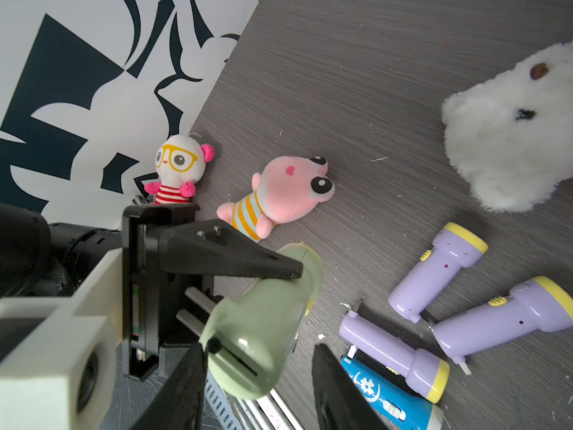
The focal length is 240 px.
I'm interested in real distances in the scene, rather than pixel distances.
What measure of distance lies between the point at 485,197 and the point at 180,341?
0.313 metres

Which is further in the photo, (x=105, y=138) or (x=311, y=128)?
(x=105, y=138)

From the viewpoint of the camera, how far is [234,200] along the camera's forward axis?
496 mm

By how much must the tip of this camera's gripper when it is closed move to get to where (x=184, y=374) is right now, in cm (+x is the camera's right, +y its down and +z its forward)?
(-2.3, -0.5, -2.2)

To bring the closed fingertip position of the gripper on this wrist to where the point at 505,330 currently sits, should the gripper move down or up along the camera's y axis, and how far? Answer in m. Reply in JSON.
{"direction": "down", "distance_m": 0.059}

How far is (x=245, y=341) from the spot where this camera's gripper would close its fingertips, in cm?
0.9

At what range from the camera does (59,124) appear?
0.446 m

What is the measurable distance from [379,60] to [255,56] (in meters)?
0.270

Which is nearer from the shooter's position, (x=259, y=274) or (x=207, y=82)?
(x=259, y=274)

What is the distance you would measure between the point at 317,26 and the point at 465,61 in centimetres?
26.3

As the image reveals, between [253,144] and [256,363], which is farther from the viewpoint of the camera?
[253,144]

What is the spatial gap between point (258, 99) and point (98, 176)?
42.8 cm

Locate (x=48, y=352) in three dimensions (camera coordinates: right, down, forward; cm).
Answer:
(-7.2, 3.9, 6.5)

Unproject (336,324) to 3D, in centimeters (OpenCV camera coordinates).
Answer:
(7.3, 15.5, 37.0)

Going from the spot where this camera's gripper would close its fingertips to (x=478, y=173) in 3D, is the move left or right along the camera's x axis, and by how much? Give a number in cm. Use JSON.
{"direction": "right", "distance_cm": 20.8}

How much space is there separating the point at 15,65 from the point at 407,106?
0.643 m

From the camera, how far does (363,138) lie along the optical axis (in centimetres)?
40.1

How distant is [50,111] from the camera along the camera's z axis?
427mm

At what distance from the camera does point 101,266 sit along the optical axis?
0.372ft

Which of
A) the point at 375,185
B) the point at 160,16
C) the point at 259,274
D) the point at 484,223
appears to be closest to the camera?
the point at 259,274

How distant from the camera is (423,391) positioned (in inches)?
11.17

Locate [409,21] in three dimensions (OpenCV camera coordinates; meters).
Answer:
(0.190, -0.283, 0.402)

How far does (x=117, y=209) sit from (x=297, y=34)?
610mm

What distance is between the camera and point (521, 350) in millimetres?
289

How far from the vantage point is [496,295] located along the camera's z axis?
0.998ft

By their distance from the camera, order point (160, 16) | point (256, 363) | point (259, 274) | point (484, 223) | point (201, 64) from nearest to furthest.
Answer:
point (256, 363)
point (259, 274)
point (484, 223)
point (160, 16)
point (201, 64)

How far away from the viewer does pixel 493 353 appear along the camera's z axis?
296 millimetres
